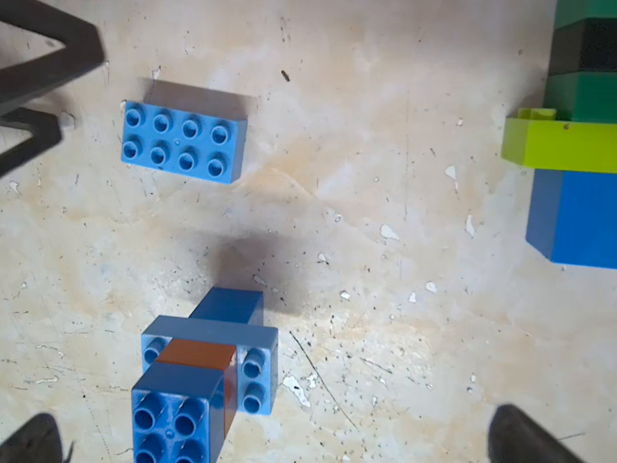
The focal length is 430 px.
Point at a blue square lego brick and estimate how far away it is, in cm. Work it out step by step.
Position in the image: (173, 140)
Edge pixels: (123, 132), (242, 153)
Size in the image = √((242 − 123)² + (153 − 132)²) = 121 px
Physical size ≈ 6.7 cm
Depth = focal length × physical size ÷ size in the image = 430 × 6.7 ÷ 121 = 23.8 cm
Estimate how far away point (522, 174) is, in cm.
21.7
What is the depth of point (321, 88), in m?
0.230
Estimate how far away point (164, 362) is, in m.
0.184
